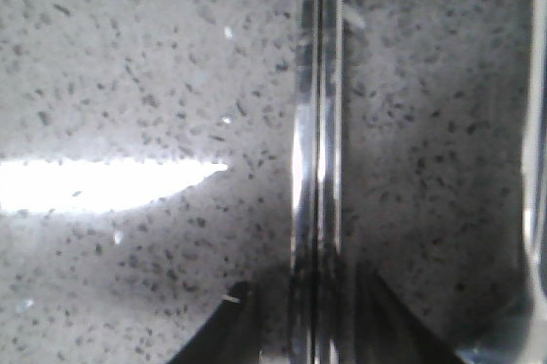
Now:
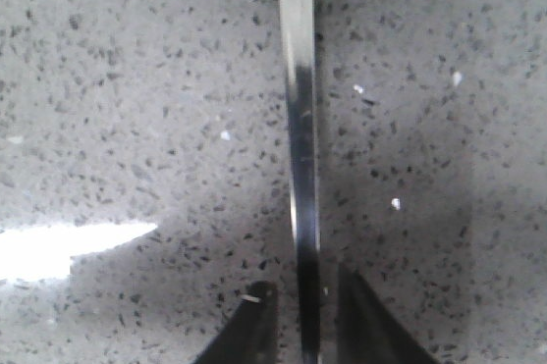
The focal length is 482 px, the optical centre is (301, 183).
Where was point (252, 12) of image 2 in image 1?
out of view
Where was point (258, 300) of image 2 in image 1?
on the gripper
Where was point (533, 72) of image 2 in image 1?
out of view
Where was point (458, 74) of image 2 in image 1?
out of view
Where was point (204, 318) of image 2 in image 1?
[403, 184]
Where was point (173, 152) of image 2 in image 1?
out of view
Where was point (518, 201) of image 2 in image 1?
out of view
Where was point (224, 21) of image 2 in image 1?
out of view
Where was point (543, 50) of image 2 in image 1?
out of view
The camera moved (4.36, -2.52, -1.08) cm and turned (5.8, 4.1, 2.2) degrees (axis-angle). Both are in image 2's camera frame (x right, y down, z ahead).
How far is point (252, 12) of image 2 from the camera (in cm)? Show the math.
Same point in image 1: out of view, so can't triangulate
Depth by eye ≈ 12.4 cm
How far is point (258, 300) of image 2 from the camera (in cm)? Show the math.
Same point in image 1: it moves with the camera, so can't triangulate
Depth by eye ≈ 10.0 cm
